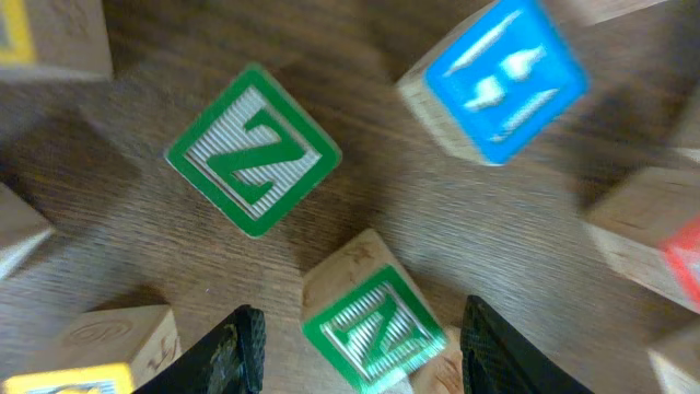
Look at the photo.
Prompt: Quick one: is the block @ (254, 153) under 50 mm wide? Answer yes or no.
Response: Yes

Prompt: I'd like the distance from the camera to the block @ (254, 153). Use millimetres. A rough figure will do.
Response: 83 mm

